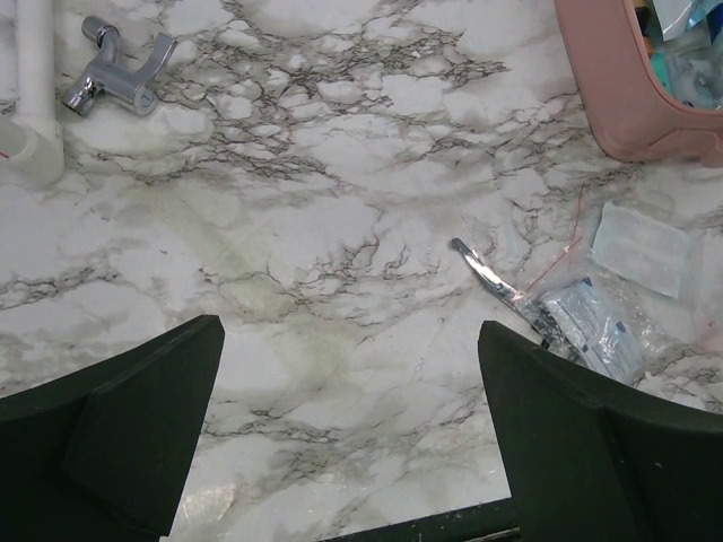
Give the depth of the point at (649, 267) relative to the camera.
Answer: 40.0 cm
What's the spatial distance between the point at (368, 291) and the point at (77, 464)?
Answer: 30.1 cm
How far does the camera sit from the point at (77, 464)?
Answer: 7.5 cm
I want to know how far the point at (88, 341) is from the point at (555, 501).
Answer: 35.4 cm
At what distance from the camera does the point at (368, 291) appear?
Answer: 37.0 cm
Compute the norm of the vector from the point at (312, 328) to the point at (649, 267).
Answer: 30.8 cm
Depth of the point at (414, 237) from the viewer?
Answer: 38.3 cm
